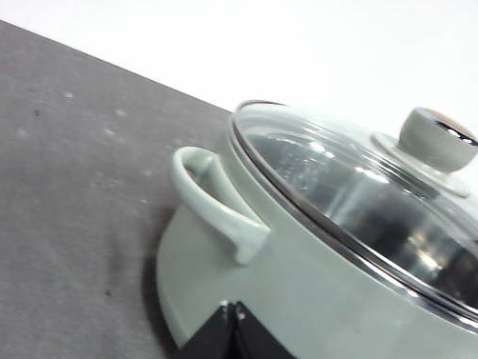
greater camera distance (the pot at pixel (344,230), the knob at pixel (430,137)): the knob
